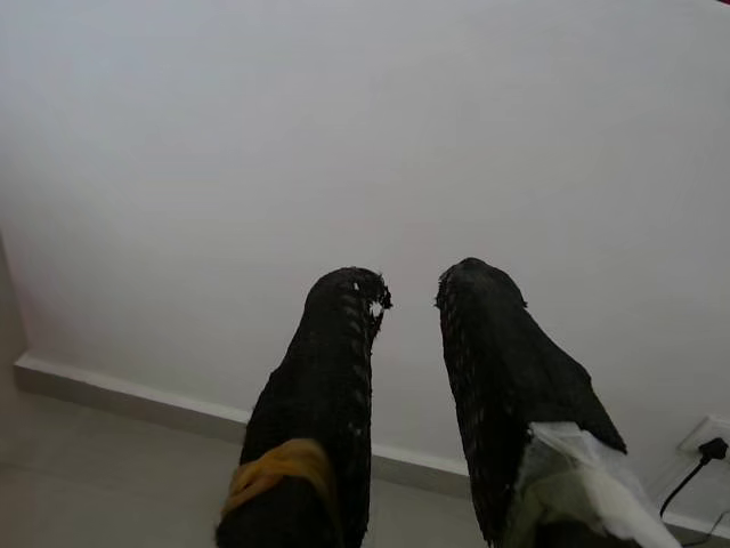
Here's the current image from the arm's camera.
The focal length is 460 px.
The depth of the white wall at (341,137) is 0.536 m.
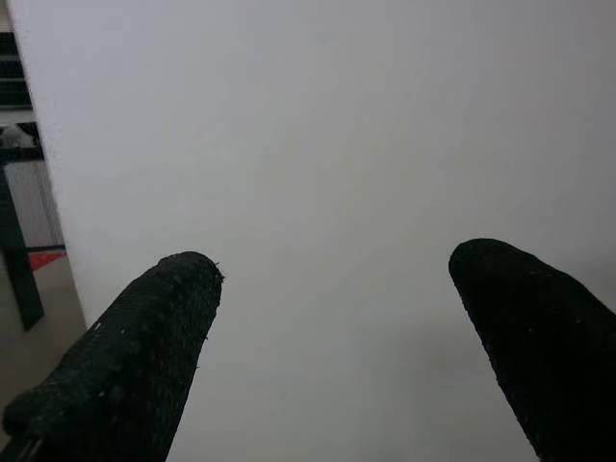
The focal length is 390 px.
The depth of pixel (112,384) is 0.057 m.
